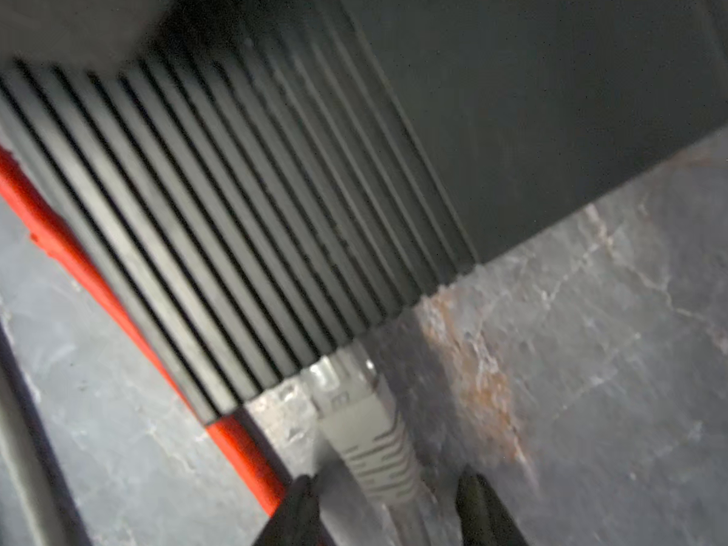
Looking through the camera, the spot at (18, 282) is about 10 cm away.
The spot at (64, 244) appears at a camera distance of 9 cm.
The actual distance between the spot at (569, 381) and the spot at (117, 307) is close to 10 cm.
